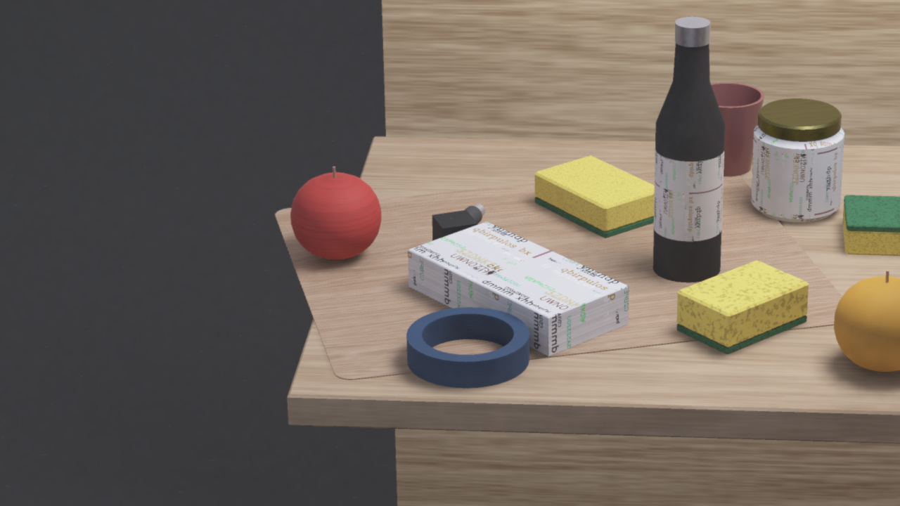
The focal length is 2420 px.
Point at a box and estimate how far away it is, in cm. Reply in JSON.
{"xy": [520, 285], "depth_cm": 204.5}
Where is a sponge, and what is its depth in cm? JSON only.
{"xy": [742, 306], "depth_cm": 199.8}
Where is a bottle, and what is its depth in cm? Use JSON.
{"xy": [689, 164], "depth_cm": 208.4}
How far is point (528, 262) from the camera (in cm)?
208.8
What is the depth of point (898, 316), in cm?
192.8
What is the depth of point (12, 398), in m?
3.653
